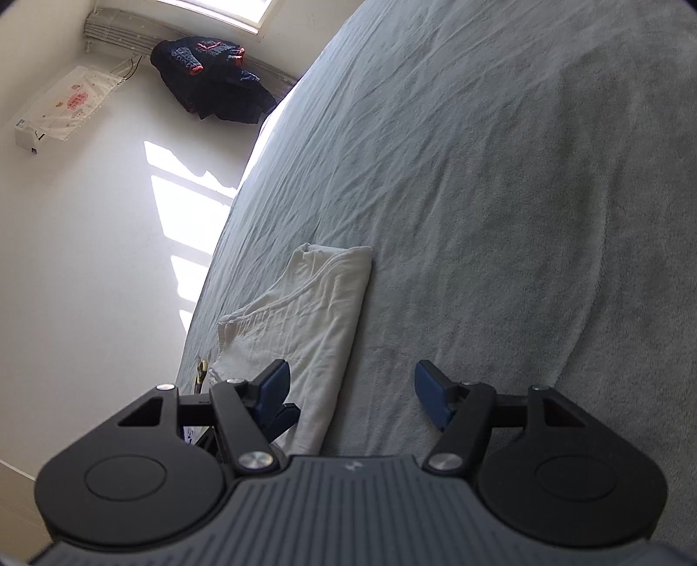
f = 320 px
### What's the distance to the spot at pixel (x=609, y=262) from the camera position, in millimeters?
Approximately 91 millimeters

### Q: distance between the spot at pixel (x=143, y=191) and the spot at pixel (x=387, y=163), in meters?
Approximately 2.123 meters

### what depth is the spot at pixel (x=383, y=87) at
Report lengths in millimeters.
Approximately 360 millimeters

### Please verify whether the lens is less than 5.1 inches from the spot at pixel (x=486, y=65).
No

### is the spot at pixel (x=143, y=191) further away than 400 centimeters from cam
No

